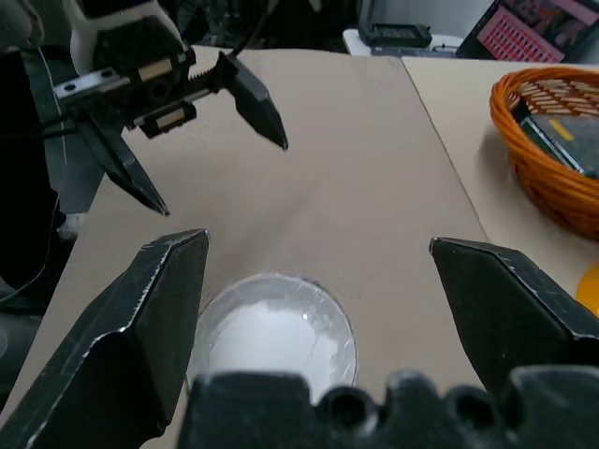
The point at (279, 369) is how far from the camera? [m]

0.199 metres or so.

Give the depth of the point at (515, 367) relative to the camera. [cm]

The point at (515, 367) sits about 6.8 centimetres away.

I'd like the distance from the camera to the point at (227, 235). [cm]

Depth: 35.2 centimetres.

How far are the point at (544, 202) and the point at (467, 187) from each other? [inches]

Estimated: 3.0 inches.

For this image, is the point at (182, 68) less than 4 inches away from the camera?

nope

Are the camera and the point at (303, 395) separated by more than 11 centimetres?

nope

